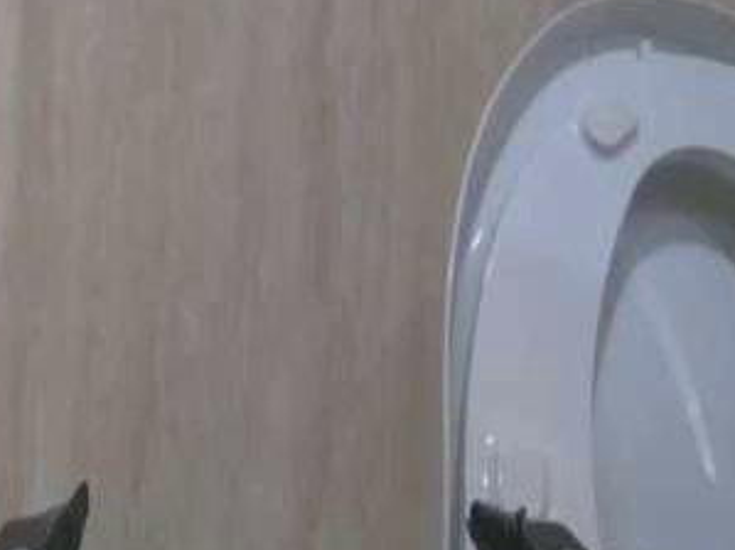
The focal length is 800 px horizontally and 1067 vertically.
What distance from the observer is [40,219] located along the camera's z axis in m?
0.779

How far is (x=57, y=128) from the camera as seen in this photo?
31.14 inches

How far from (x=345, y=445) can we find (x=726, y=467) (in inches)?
13.94

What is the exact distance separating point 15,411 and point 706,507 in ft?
1.982

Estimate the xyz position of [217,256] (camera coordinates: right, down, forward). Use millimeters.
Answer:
(-156, -13, 805)

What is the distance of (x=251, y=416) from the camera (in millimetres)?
798

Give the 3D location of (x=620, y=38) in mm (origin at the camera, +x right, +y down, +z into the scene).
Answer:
(180, -129, 615)

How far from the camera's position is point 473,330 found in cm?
51.7

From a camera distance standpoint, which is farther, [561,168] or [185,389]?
[185,389]

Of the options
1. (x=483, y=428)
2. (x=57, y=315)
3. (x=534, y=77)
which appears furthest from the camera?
(x=57, y=315)

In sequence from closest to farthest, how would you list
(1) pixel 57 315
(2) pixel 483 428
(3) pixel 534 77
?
(2) pixel 483 428 < (3) pixel 534 77 < (1) pixel 57 315

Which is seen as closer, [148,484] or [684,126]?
[684,126]

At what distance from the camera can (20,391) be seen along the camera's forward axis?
2.489 ft

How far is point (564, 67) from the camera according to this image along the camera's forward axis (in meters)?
0.594

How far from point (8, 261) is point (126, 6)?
0.772ft

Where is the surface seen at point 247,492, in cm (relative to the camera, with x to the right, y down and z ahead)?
(-12.4, 16.5, 79.2)

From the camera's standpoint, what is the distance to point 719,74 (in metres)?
0.612

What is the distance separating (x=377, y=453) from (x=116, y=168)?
34.5 cm

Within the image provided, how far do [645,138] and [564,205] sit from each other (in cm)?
7.1

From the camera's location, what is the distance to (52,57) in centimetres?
79.8

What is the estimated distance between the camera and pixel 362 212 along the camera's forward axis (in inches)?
32.89

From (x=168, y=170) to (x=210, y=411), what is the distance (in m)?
0.190

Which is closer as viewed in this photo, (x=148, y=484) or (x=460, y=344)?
(x=460, y=344)
